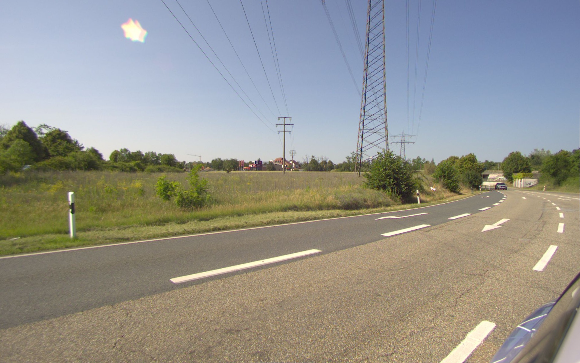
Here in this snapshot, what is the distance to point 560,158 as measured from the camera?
70.0 metres

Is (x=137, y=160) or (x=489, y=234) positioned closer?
(x=489, y=234)

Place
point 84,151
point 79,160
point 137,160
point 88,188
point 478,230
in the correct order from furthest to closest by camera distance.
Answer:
point 137,160, point 84,151, point 79,160, point 88,188, point 478,230

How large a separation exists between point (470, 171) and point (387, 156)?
50.6m

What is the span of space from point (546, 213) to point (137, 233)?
18.5 meters

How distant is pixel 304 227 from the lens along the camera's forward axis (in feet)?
31.5

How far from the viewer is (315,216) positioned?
11.9 m

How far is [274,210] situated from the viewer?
12969 mm

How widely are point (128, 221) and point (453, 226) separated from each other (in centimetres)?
1075

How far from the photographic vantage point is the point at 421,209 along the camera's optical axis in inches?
655

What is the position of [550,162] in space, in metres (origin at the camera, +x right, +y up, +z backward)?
(62.65, 3.49, -71.01)

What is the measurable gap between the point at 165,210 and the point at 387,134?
5199 cm

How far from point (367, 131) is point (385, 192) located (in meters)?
42.3

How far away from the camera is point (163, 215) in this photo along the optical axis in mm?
10199

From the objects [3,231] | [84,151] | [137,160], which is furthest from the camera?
[137,160]

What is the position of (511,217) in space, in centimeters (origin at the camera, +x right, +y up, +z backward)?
(967, -162, -1286)

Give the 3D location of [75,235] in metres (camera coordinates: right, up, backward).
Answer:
(-5.03, -1.31, -7.18)

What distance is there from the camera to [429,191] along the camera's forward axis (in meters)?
30.9

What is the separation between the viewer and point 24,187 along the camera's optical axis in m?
19.1

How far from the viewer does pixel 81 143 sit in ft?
184

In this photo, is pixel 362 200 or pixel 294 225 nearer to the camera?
pixel 294 225

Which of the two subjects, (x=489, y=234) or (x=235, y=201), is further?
(x=235, y=201)

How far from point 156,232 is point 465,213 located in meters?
13.6
